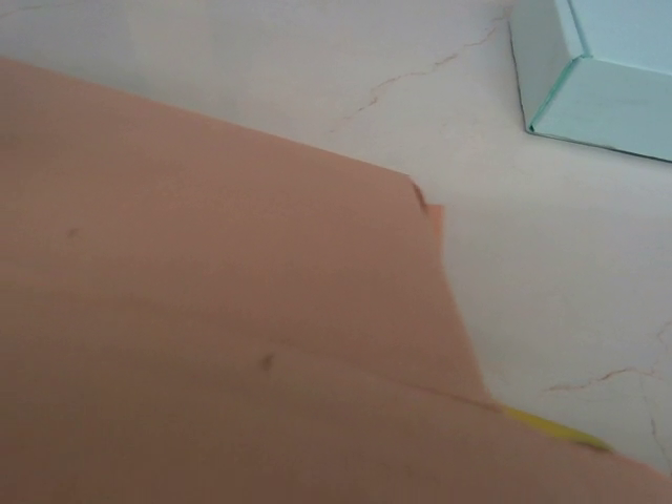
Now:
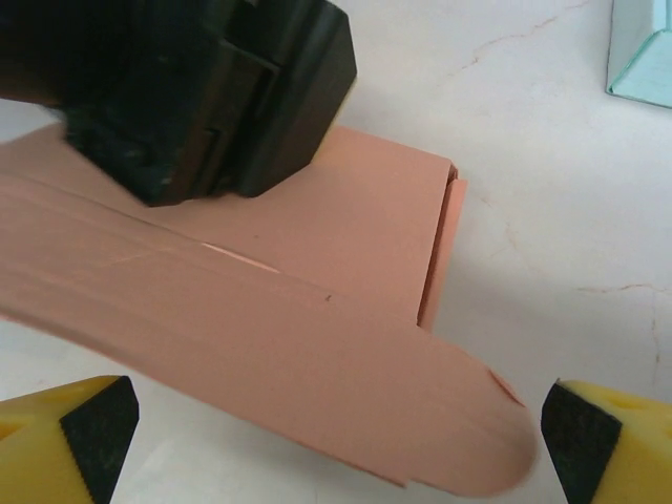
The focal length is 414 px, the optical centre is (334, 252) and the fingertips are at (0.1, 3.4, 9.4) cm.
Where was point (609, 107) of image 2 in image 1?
[532, 148]
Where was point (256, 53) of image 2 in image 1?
out of view
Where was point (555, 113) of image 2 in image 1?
[476, 157]
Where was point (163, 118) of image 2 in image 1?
out of view
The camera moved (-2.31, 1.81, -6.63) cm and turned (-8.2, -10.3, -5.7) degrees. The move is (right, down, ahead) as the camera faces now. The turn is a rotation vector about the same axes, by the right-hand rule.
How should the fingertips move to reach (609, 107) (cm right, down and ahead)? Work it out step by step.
Same point in image 1: (532, 148)
Lens distortion: small
Without the rotation = (532, 148) rotated by (8.2, 10.3, 5.7) degrees = (661, 94)
Parallax in x = 661 - 609 = 52 px
Pixels from centre = 661 - 334 = 327 px
Depth = (focal length * move right - pixels from centre * move ahead) / parallax = (414 * (-2.31) - 327 * (-6.63)) / 52 = (-956.34 - (-2168.01)) / 52 = 1211.67 / 52 = 23.3 cm
Right of the camera ~ 15.7 cm
Down from the camera ~ -8.2 cm
From the fingertips = (right, down, depth) - fingertips = (15.7, -8.2, 23.3) - (0.1, 3.4, 9.4) = (15.6, -11.6, 13.9) cm
If I closed now, would that point be between the fingertips? no
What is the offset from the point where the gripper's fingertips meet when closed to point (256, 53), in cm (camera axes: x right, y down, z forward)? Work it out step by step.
Same point in image 1: out of view, so can't triangulate
Depth ~ 10.8 cm
Right of the camera = (x - centre x) * depth / focal length = (256 - 334) * 10.8 / 414 = -2.0 cm
Down from the camera = (y - centre y) * depth / focal length = (53 - 252) * 10.8 / 414 = -5.2 cm
From the fingertips = (right, down, depth) - fingertips = (-2.0, -5.2, 10.8) - (0.1, 3.4, 9.4) = (-2.1, -8.6, 1.4) cm
If I closed now, would that point be between the fingertips? no
